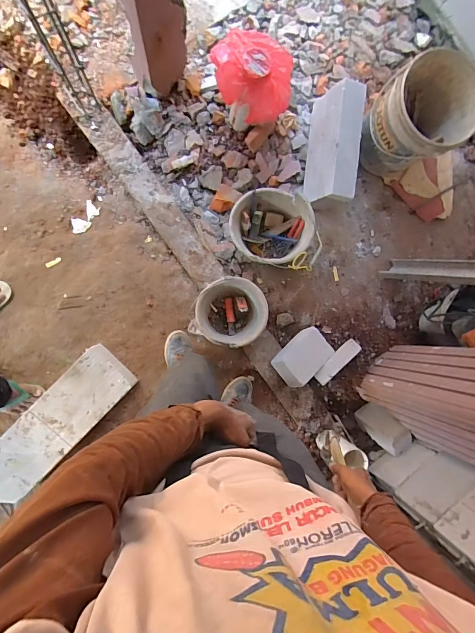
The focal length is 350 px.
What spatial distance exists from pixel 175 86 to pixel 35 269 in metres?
0.884

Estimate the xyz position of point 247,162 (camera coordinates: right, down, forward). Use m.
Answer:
(0.041, -0.613, 1.395)

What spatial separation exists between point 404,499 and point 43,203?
5.405 feet

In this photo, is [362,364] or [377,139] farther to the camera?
[362,364]

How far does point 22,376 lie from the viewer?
1313 millimetres

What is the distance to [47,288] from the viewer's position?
1.344 meters

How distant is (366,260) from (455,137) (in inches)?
19.87

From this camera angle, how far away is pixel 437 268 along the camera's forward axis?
1.241 meters

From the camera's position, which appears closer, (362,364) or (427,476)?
(427,476)

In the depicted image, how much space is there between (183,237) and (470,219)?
3.998ft

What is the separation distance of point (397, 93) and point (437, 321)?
2.582 ft

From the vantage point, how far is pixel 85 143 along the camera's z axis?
1.436m

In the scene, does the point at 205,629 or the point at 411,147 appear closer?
the point at 205,629

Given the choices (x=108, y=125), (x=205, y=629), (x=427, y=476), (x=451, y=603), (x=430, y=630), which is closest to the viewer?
(x=205, y=629)

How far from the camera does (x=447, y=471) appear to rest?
111.5cm

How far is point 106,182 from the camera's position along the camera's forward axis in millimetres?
1377

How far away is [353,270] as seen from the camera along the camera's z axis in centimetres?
145.3

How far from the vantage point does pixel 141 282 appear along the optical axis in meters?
1.373

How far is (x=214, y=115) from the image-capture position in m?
1.357

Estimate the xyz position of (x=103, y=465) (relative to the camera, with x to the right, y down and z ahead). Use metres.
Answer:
(-0.126, 0.140, 0.329)

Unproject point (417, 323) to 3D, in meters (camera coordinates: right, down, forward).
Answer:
(0.749, 0.029, 1.464)

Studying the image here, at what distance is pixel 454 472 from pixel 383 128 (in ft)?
3.789

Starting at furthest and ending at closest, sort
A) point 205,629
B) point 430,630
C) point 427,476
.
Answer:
point 427,476 > point 430,630 > point 205,629
